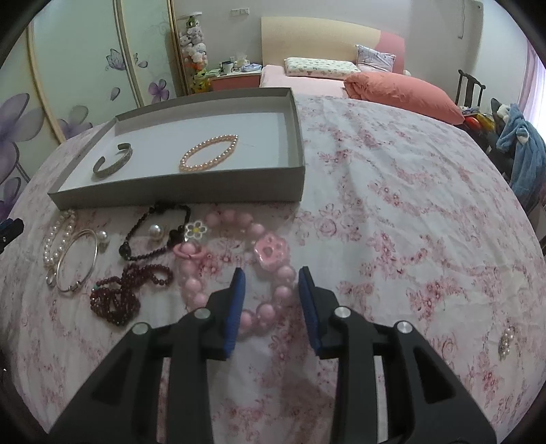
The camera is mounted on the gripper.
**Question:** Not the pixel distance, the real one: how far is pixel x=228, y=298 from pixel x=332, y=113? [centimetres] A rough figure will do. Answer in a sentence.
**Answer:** They're about 30 cm apart.

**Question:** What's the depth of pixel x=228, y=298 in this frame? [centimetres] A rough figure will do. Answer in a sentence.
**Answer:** It's roughly 9 cm from the lens.

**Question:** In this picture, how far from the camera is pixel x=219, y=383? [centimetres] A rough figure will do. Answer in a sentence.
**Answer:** I'd say 9 cm.

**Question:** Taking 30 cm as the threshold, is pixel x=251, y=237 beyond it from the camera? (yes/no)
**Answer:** No.

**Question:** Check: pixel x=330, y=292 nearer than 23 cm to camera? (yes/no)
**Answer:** Yes.

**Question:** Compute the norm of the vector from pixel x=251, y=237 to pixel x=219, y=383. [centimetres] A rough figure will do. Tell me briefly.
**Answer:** Roughly 10 cm in a straight line.

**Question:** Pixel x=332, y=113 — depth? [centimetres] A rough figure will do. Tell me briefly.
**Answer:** About 28 cm from the camera.

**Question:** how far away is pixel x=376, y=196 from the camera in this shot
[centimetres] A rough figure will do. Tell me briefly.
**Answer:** Roughly 17 cm from the viewpoint.

